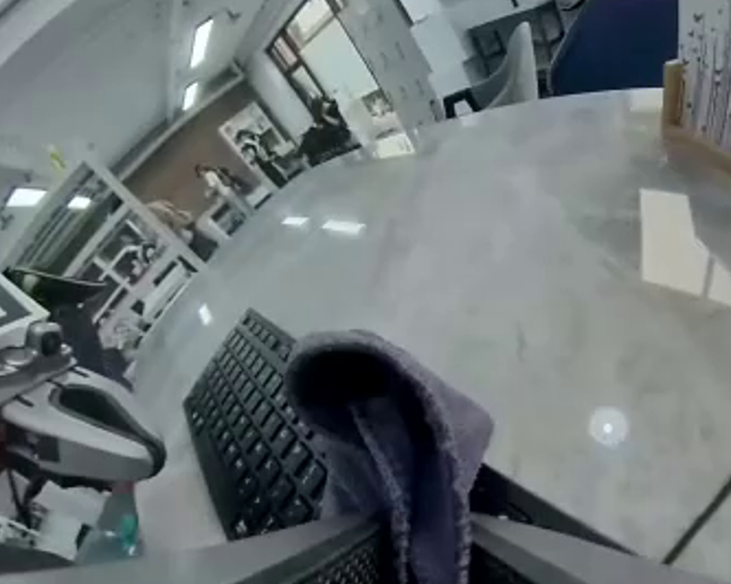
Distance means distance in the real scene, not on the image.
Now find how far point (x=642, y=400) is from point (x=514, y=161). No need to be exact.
27 cm
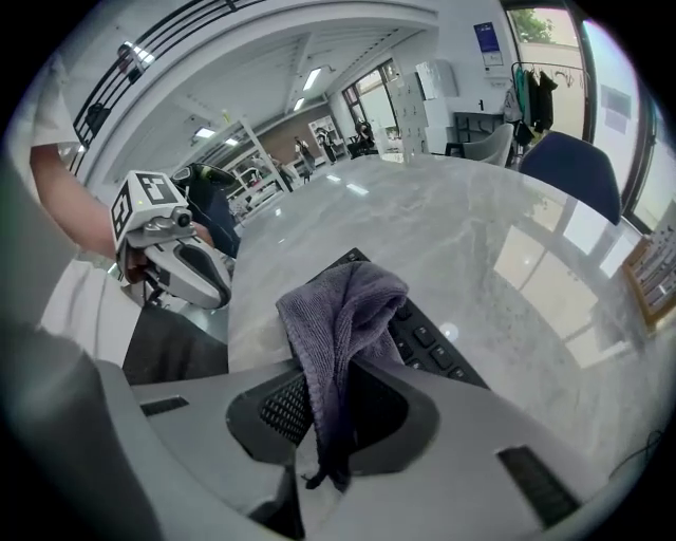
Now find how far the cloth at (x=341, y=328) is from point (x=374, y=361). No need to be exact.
3 cm
